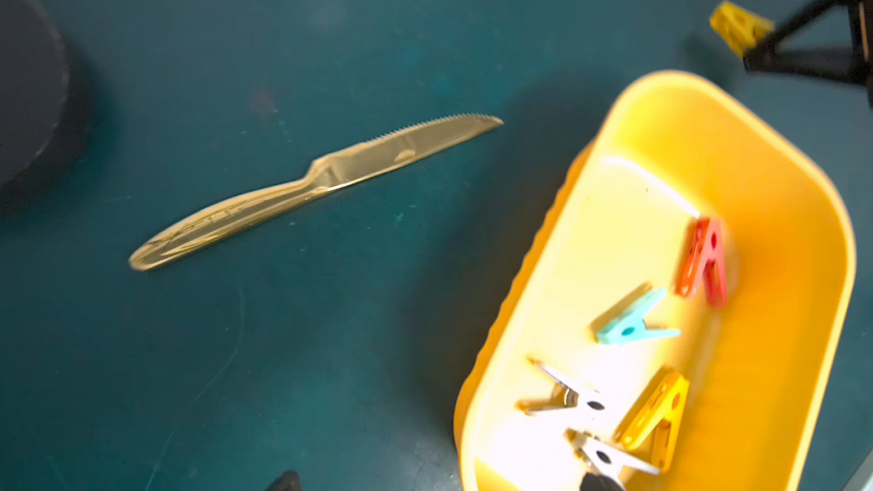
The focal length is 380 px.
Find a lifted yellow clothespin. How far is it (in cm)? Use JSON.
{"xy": [736, 28], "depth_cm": 26.8}
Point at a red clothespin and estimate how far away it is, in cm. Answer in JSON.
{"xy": [704, 260], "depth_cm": 25.0}
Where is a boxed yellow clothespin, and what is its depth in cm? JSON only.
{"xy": [657, 418], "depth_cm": 23.4}
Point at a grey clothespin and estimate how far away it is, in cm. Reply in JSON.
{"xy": [608, 460], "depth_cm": 22.9}
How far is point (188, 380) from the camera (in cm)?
19.1
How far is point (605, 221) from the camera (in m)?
0.25
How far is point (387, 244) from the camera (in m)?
0.22
